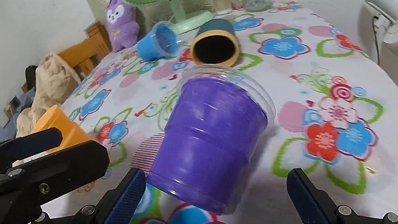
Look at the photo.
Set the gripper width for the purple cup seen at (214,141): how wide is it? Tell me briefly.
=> It's about 6 cm across.
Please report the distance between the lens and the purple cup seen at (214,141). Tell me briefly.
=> Maybe 10 cm.
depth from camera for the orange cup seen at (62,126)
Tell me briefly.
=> 17 cm or so.
